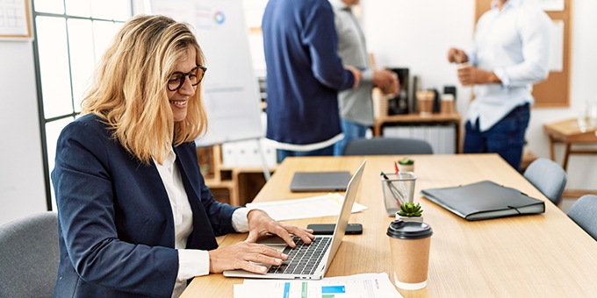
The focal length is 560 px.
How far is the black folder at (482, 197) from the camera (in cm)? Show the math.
Edge pixels: (420, 191), (544, 211)
Actual size parallel to the image plane: about 38.6 cm
Apparent size = sqrt((544 - 420)^2 + (211 - 191)^2) = 126 px
Depth = focal length * actual size / apparent size = 560 * 38.6 / 126 = 171.6 cm
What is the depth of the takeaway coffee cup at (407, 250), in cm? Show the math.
Edge pixels: (411, 221), (403, 289)
Actual size parallel to the image plane: about 14.0 cm
Apparent size = sqrt((411 - 403)^2 + (289 - 221)^2) = 68 px
Depth = focal length * actual size / apparent size = 560 * 14.0 / 68 = 115.3 cm
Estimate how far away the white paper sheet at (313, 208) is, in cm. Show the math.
Edge pixels: (246, 205), (367, 208)
Actual size parallel to the image plane: about 39.7 cm
Apparent size = sqrt((367 - 246)^2 + (208 - 205)^2) = 121 px
Depth = focal length * actual size / apparent size = 560 * 39.7 / 121 = 183.7 cm
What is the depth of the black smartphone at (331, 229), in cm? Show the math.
Edge pixels: (307, 228), (362, 228)
Actual size parallel to the image plane: about 15.3 cm
Apparent size = 362 - 307 = 55 px
Depth = focal length * actual size / apparent size = 560 * 15.3 / 55 = 155.8 cm
